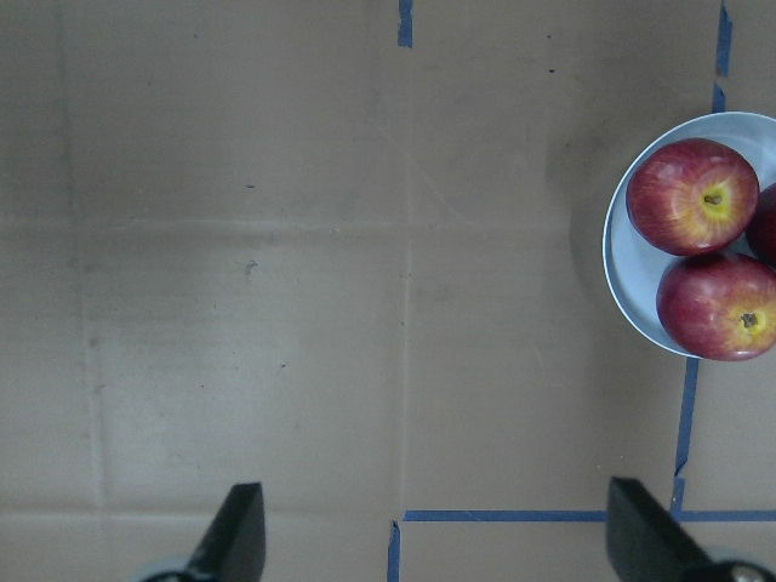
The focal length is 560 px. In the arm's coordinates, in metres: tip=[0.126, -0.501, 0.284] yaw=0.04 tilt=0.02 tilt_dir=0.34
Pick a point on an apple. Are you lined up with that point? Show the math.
Apple: at (691, 197)
Where the gripper would land: (401, 331)
Offset right in the picture ~ 0.186 m
Offset up in the picture ~ 0.096 m
Picture right, in the arm's axes = (cos(yaw), sin(yaw)) = (cos(0.04), sin(0.04)) = (0.999, 0.040)
Picture up, in the arm's axes = (-sin(yaw), cos(yaw)) = (-0.040, 0.999)
Move = offset right * picture right + offset up * picture up = 0.186 * (0.999, 0.040) + 0.096 * (-0.040, 0.999) = (0.182, 0.103) m
New position = tip + move = (0.126, -0.501) + (0.182, 0.103) = (0.308, -0.398) m
Length of the move = sqrt(0.182**2 + 0.103**2) = 0.209 m
Lined up (within 0.02 m)? 0.209 >= 0.02, so no
